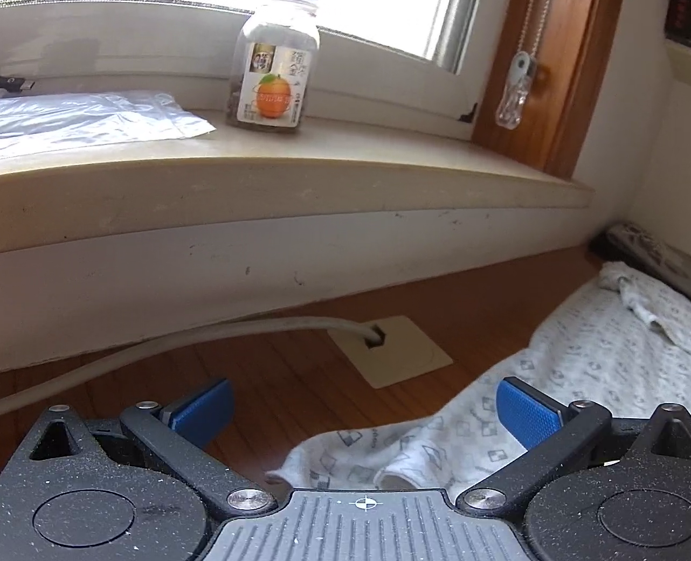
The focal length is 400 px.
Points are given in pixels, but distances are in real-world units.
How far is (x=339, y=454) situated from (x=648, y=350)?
311 mm

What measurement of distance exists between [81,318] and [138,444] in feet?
0.436

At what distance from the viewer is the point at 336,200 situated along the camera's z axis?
0.633 ft

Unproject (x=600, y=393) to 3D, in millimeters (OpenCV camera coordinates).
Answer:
(169, 75, 220)

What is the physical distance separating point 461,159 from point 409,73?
0.127m

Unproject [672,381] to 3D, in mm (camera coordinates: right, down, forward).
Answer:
(291, 90, 261)

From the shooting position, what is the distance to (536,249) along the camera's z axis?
49.4 cm

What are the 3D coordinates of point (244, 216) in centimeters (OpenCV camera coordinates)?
(-4.3, -2.7, 16.6)

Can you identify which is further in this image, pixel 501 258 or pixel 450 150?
pixel 501 258

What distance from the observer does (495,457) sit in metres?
0.169

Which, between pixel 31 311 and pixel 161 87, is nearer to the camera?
pixel 31 311

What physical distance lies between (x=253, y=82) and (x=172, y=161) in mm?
90

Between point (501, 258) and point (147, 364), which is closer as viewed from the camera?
point (147, 364)

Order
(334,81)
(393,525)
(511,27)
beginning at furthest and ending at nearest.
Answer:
(511,27) > (334,81) > (393,525)

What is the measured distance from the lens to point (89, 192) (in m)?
0.119

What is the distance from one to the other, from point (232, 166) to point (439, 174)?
5.17 inches

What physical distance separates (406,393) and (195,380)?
4.60 inches

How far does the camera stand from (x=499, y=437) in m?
0.181

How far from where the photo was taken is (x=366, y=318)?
281mm

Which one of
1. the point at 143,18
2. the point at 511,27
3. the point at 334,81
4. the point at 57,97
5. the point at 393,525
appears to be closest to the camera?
the point at 393,525

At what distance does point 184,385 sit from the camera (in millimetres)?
188

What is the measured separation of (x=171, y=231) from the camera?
186 millimetres

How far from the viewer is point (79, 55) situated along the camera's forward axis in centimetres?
17.6
